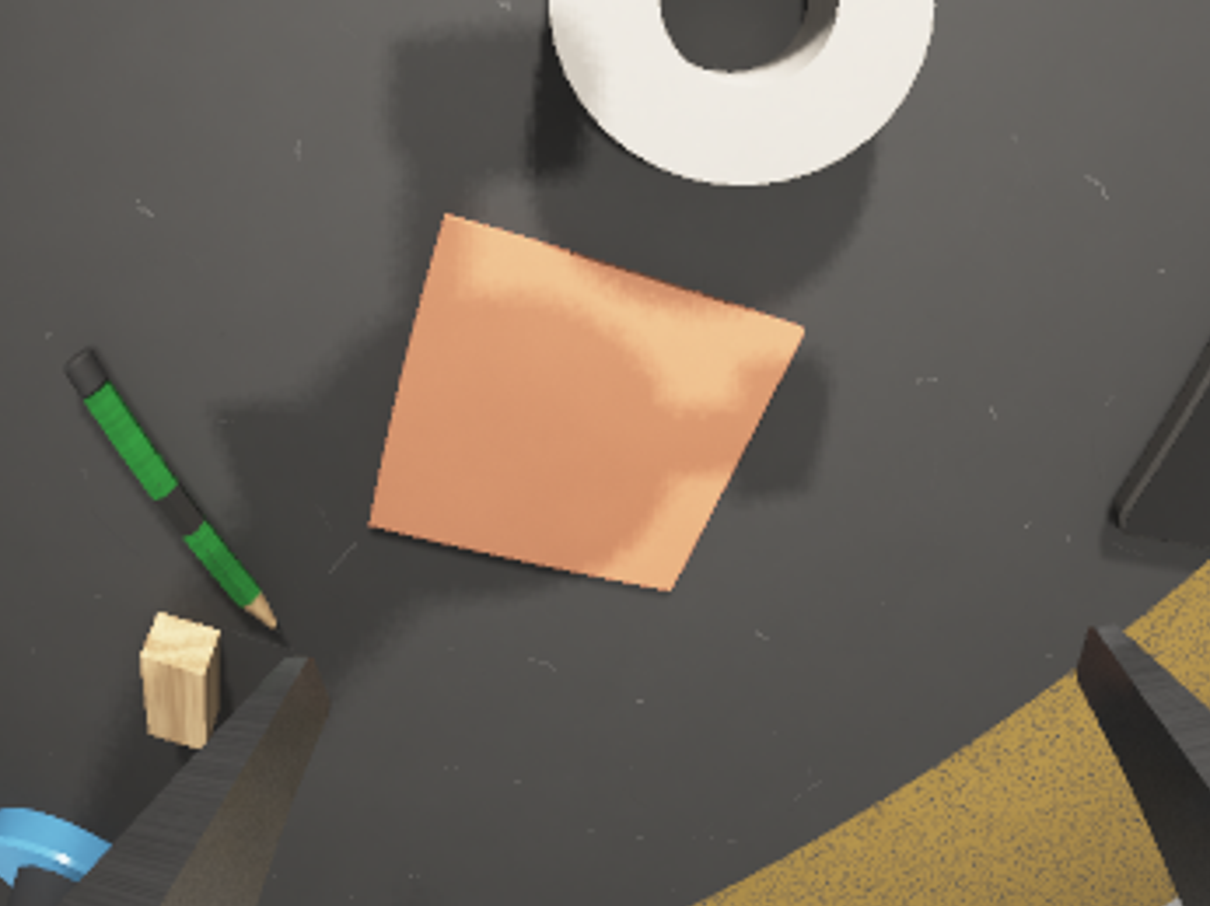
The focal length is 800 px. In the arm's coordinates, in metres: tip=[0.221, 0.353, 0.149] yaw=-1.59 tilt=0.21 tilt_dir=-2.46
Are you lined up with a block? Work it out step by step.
Block: at (180, 680)
Spot straight below the gripper: (630, 333)
Gap right in the image ≈ -0.142 m
Gap up in the image ≈ -0.083 m
Image right, in the arm's axes = (cos(yaw), sin(yaw)) = (cos(-1.59), sin(-1.59)) = (-0.019, -1.000)
Image up, in the arm's axes = (-sin(yaw), cos(yaw)) = (1.000, -0.019)
Move = gap right × image right + gap up × image up = -0.142 × (-0.019, -1.000) + (-0.083) × (1.000, -0.019) = (-0.080, 0.144) m
Goal = tip + move = (0.221, 0.353) + (-0.080, 0.144) = (0.141, 0.497) m
Distance to move = √((-0.080)² + 0.144²) = 0.165 m
Lined up (within 0.02 m)? 0.165 ≥ 0.02, so no
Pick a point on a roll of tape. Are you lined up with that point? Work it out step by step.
Roll of tape: at (837, 33)
Spot straight below the gripper: (630, 333)
Gap right in the image ≈ 0.039 m
Gap up in the image ≈ 0.066 m
Image right, in the arm's axes = (cos(yaw), sin(yaw)) = (cos(-1.59), sin(-1.59)) = (-0.019, -1.000)
Image up, in the arm's axes = (-sin(yaw), cos(yaw)) = (1.000, -0.019)
Move = gap right × image right + gap up × image up = 0.039 × (-0.019, -1.000) + 0.066 × (1.000, -0.019) = (0.065, -0.040) m
Goal = tip + move = (0.221, 0.353) + (0.065, -0.040) = (0.286, 0.313) m
Distance to move = √(0.065² + (-0.040)²) = 0.076 m
Lined up (within 0.02 m)? 0.076 ≥ 0.02, so no
